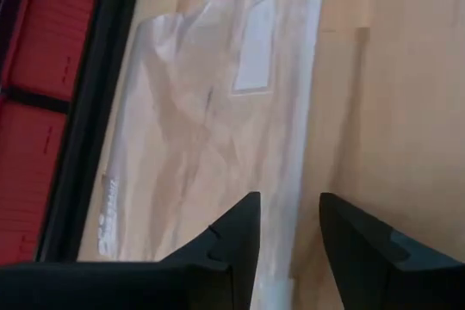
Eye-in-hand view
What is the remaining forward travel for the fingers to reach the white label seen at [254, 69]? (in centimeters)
I'd say 4.2 cm.
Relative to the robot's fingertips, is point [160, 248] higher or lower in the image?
Point [160, 248] is lower in the image.
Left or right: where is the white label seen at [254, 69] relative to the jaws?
It's left for the white label seen at [254, 69].
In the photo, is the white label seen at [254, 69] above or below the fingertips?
In the photo, the white label seen at [254, 69] is above the fingertips.
